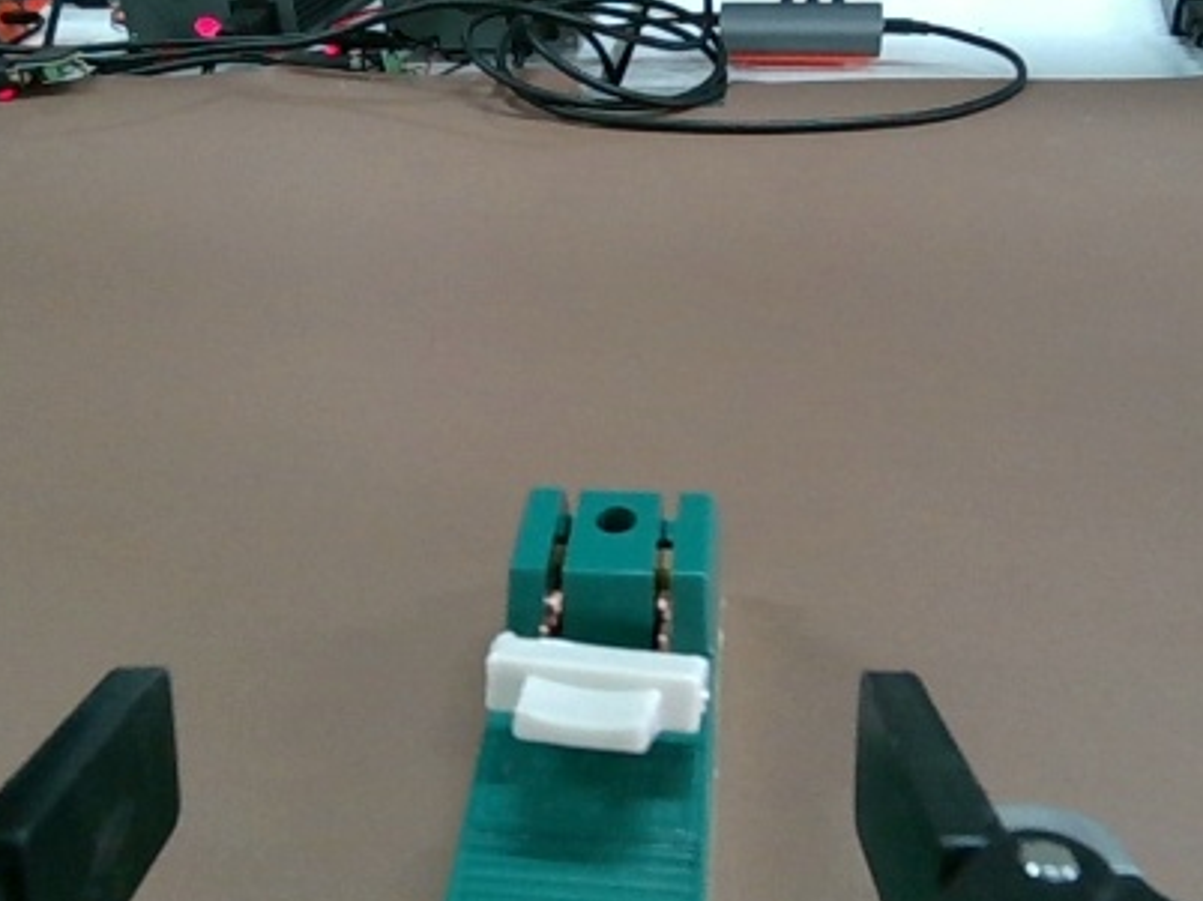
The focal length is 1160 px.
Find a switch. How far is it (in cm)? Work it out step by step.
Pixel: (585, 791)
Opposite edges: (479, 751), (712, 759)
Apparent size = √((712 - 479)² + (759 - 751)²) = 233 px
True size ≈ 4.3 cm
Depth = focal length · true size / apparent size = 1160 · 4.3 / 233 = 21.4 cm
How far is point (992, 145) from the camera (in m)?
0.547
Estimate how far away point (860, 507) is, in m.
0.319
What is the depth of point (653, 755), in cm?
21.1
